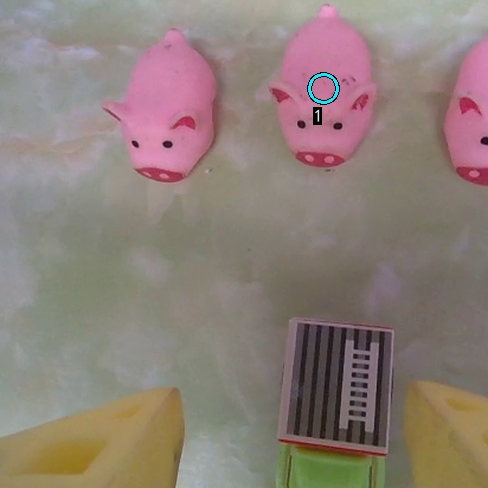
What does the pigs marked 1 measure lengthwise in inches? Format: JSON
{"estimate_in": 1.8}
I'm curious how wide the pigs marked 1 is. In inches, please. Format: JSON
{"estimate_in": 1.2}
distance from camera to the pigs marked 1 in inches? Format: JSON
{"estimate_in": 5.6}
